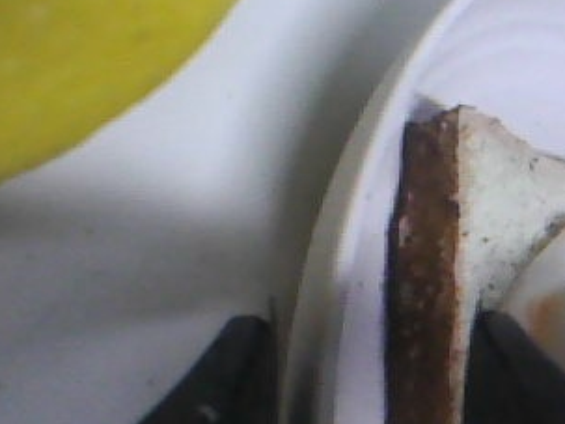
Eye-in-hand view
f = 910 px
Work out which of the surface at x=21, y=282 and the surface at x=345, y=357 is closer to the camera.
the surface at x=21, y=282
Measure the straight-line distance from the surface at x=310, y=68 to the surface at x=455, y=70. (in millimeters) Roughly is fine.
roughly 35 millimetres
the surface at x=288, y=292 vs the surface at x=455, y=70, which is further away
the surface at x=455, y=70
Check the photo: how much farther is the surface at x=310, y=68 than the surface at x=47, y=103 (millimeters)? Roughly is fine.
roughly 87 millimetres
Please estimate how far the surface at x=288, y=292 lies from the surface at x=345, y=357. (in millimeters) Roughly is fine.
roughly 15 millimetres
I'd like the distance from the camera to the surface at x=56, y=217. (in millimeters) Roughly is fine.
roughly 134 millimetres
